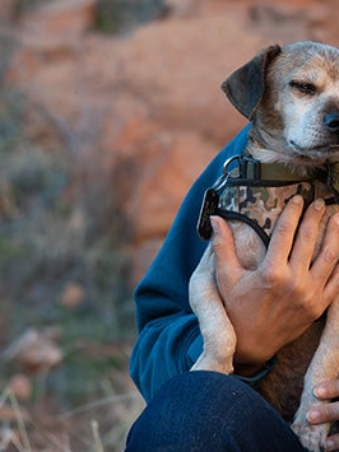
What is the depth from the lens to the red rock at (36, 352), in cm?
631.2
